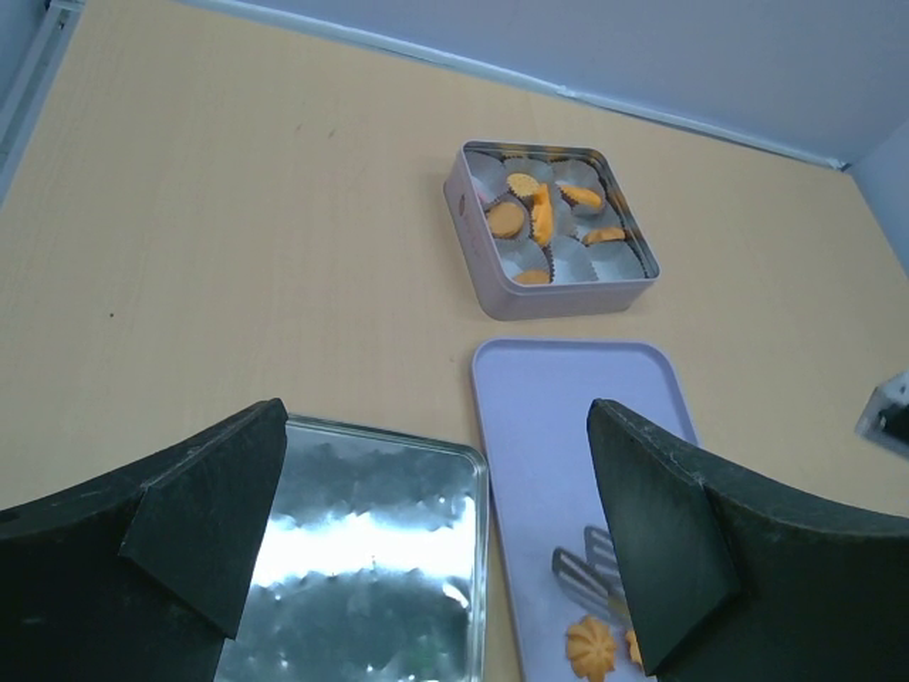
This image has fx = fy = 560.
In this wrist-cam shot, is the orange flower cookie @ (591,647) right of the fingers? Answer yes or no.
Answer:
yes
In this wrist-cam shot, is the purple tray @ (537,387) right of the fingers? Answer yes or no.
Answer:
yes
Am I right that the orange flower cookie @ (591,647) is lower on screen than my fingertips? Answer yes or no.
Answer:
Yes.
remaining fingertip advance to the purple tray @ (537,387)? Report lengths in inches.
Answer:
About 8 in.
